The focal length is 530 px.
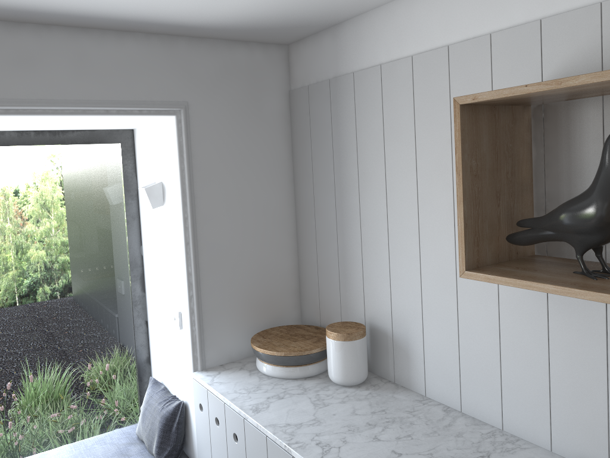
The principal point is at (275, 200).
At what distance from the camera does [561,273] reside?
4.03 feet

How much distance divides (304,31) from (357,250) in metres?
0.94

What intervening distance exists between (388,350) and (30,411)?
168 centimetres

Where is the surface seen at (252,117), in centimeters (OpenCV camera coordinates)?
(-10, -37, 235)

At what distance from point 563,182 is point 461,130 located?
0.33m

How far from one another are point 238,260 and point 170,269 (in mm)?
318

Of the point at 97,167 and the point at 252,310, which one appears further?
the point at 97,167

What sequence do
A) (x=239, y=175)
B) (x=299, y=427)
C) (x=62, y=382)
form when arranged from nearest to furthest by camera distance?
(x=299, y=427) → (x=239, y=175) → (x=62, y=382)

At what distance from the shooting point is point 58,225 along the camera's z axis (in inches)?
98.0

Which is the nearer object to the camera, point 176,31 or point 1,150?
point 176,31

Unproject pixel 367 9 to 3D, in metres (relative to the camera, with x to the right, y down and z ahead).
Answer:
(0.34, -0.71, 1.95)

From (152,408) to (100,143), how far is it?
1.28m

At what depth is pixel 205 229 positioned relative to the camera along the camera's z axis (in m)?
2.24

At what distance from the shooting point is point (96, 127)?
2.47 meters

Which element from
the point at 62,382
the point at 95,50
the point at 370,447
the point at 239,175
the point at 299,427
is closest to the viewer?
the point at 370,447

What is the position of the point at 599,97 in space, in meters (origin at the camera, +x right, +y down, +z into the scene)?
(0.80, -0.25, 1.29)

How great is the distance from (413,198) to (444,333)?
18.3 inches

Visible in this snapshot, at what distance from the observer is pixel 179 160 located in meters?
2.18

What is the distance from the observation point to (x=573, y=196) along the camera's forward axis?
137 centimetres

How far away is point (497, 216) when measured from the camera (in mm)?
1380

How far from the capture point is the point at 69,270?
99.3 inches

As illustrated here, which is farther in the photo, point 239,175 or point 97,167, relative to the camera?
point 97,167

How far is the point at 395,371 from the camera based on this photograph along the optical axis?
1.99m
